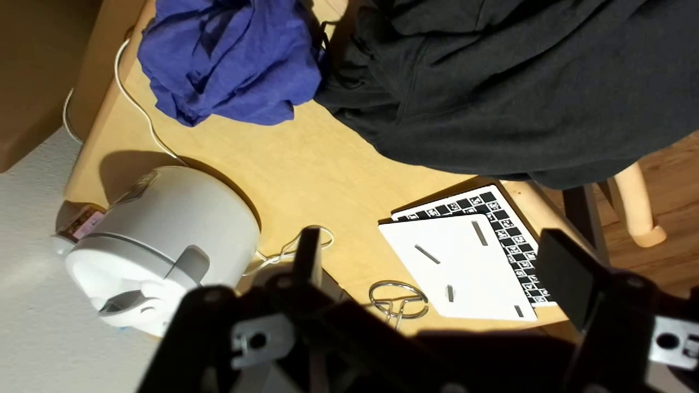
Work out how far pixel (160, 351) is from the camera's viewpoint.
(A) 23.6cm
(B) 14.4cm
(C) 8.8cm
C
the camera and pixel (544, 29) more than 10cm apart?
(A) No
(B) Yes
B
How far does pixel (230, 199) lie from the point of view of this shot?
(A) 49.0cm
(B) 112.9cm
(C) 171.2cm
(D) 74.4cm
D
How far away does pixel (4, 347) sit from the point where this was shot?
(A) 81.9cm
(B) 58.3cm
A
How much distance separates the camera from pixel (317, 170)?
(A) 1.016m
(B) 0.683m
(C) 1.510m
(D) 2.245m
B
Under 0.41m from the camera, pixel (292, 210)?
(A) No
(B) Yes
A
